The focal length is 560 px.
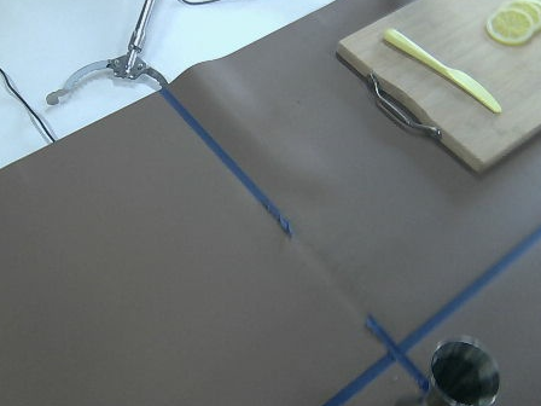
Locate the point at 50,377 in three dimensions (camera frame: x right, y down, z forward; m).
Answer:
(-0.192, 0.152, 0.477)

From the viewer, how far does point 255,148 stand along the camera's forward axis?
0.63 m

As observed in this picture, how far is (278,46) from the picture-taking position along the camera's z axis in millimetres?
728

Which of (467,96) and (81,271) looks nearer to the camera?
(81,271)

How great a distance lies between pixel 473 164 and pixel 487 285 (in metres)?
0.14

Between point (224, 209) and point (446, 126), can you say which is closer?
point (224, 209)

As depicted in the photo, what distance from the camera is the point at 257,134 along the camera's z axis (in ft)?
2.12

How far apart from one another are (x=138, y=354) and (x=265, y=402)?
12.0 centimetres

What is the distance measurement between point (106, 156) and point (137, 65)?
0.869ft

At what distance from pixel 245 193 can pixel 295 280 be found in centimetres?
11.3

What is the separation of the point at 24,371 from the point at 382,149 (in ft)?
1.42

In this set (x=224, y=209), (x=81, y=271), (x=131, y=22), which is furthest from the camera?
(x=131, y=22)

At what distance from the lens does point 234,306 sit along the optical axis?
52.5 cm

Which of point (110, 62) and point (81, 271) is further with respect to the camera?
point (110, 62)

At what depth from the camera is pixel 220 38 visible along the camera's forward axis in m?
0.89

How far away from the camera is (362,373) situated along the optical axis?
0.50 metres

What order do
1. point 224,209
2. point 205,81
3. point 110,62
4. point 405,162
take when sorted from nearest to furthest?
point 224,209 → point 405,162 → point 205,81 → point 110,62

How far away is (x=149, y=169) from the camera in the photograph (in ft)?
2.00

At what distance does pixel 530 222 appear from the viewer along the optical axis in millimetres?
597

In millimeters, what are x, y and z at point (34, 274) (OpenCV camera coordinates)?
(-228, 69, 531)

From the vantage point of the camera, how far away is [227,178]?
60.8 centimetres

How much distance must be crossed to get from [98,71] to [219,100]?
0.876 feet

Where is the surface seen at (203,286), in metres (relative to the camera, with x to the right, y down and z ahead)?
(-0.064, 0.081, 0.535)
